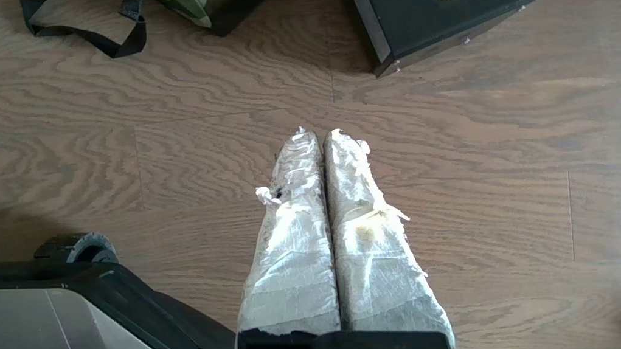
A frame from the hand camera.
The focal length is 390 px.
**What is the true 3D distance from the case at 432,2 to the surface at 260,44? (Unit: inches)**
Roughly 9.9in in a straight line.

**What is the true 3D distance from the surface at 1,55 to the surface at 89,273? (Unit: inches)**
Roughly 17.3in in a straight line.

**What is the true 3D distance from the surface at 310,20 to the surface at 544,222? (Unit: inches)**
Roughly 18.0in in a straight line.

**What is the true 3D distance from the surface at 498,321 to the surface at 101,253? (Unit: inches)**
Roughly 23.5in in a straight line.

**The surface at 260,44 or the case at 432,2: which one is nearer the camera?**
That would be the case at 432,2.

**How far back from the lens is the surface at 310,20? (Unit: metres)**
Somewhere near 0.564m.

